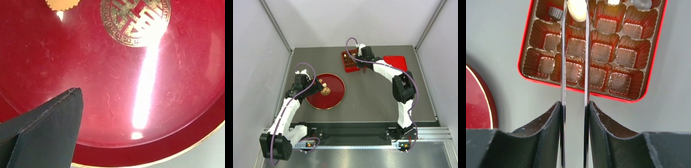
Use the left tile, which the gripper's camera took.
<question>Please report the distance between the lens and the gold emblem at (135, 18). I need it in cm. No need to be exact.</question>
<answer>Roughly 26cm.</answer>
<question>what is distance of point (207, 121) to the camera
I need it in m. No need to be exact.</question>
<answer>I'd estimate 0.30m.</answer>
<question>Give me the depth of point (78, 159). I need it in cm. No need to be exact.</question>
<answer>It's 26cm away.</answer>
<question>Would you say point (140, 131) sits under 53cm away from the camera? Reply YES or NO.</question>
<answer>YES.</answer>
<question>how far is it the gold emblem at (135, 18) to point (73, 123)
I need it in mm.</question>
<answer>They're about 149mm apart.</answer>
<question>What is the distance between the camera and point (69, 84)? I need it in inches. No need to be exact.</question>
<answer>Its depth is about 10in.</answer>
